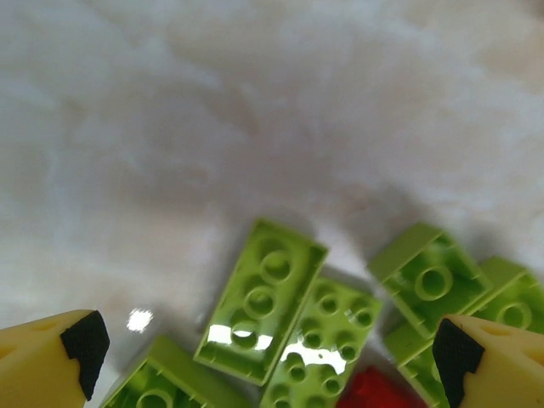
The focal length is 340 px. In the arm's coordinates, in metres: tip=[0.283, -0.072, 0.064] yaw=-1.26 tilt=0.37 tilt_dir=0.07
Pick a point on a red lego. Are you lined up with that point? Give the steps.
Red lego: at (372, 390)
Going straight down, the gripper lands at: (259, 283)
Error right in the image ≈ 0.048 m
Error up in the image ≈ -0.048 m
Image right, in the arm's axes = (cos(yaw), sin(yaw)) = (cos(-1.26), sin(-1.26)) = (0.306, -0.952)
Image up, in the arm's axes = (-sin(yaw), cos(yaw)) = (0.952, 0.306)
Move = error right · image right + error up · image up = 0.048 · (0.306, -0.952) + (-0.048) · (0.952, 0.306) = (-0.031, -0.060) m
Target = tip + move = (0.283, -0.072) + (-0.031, -0.060) = (0.252, -0.132) m
Distance to move = √((-0.031)² + (-0.060)²) = 0.068 m
Lined up (within 0.02 m)? 0.068 ≥ 0.02, so no
